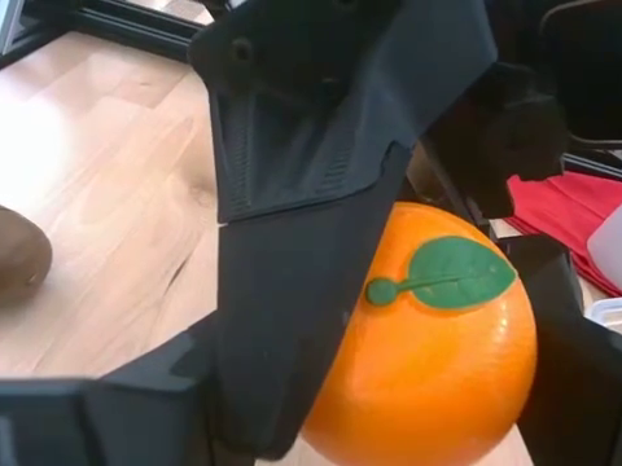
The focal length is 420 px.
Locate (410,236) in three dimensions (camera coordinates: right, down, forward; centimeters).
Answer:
(1.8, 0.1, 7.6)

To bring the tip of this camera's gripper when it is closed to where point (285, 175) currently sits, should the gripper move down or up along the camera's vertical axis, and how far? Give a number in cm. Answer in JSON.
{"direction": "up", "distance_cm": 2.7}

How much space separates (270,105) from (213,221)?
25.5 centimetres

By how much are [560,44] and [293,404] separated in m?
0.109

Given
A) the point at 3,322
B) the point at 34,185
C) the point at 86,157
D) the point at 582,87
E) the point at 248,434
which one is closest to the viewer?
the point at 248,434

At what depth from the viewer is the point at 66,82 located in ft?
1.334

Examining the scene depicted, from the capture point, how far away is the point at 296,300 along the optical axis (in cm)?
6.5

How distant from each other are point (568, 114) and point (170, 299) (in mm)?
234

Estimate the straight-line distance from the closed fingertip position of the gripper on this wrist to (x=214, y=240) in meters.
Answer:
0.219

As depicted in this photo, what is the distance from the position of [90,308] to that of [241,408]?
223mm

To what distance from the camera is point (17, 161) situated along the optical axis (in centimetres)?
32.2

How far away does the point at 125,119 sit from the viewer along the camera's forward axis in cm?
38.5

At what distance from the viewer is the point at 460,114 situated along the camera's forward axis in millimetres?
115

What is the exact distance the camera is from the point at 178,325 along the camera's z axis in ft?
0.843

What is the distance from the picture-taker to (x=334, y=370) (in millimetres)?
68

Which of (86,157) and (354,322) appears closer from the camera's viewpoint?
(354,322)

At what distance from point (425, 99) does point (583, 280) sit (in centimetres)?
38.2

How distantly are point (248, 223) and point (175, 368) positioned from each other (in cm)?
2.4

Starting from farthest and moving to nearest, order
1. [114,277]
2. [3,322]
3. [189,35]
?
[189,35]
[114,277]
[3,322]

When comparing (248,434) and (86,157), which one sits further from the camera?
(86,157)

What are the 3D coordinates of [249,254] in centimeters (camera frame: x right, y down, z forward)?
(-1.0, 0.3, 6.8)

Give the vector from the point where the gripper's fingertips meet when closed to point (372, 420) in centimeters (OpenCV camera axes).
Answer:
(-0.7, 1.2, -4.2)

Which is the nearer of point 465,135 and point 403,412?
point 403,412

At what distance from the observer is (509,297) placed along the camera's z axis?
2.77 inches

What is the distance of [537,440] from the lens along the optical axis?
0.075 metres

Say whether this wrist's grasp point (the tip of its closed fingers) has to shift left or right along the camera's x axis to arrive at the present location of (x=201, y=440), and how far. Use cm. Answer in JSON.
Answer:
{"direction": "left", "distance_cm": 3.2}

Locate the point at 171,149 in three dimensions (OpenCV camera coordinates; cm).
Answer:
(-12.1, -7.3, 37.1)
